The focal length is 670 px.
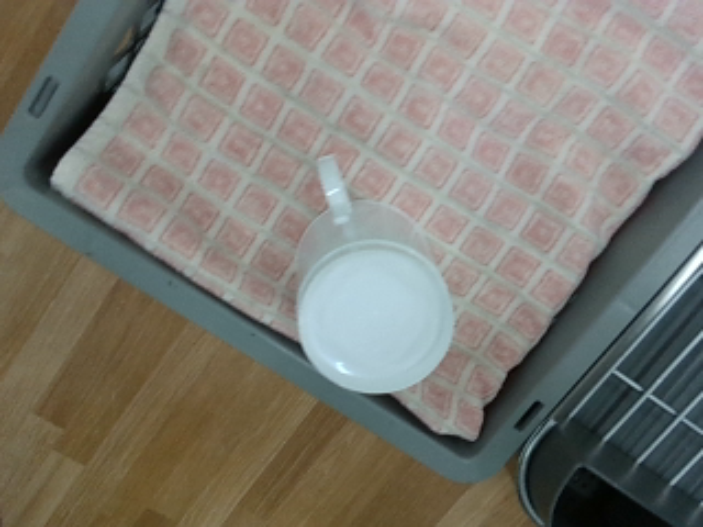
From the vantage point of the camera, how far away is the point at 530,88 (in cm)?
33.3

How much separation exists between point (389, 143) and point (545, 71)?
0.084 m

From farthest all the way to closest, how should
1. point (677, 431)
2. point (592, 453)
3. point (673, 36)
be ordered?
point (677, 431) > point (592, 453) > point (673, 36)

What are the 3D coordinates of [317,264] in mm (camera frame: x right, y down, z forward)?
(-19, 1, 279)

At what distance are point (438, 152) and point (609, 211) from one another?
9.8 centimetres

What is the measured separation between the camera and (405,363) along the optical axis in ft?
0.939

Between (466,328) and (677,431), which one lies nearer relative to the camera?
(466,328)

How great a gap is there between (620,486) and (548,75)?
20.7cm

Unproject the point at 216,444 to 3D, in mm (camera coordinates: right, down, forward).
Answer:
(-107, 133, 493)

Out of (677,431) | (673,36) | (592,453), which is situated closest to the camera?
(673,36)

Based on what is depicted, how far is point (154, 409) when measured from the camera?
482 millimetres

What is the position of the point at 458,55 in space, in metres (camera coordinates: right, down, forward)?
(0.047, -0.102, 0.334)

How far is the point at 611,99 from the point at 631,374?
0.199 meters

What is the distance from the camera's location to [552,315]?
361mm

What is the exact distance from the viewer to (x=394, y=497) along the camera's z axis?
0.512m

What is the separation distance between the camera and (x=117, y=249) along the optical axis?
1.059 ft

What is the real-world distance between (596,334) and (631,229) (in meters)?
0.059

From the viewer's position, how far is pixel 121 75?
1.155 feet

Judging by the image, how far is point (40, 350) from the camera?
46.6cm

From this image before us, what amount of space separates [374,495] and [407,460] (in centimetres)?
3.9

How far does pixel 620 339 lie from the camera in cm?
34.7

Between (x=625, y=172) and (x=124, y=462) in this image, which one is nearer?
(x=625, y=172)

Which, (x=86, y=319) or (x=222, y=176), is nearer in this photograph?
(x=222, y=176)
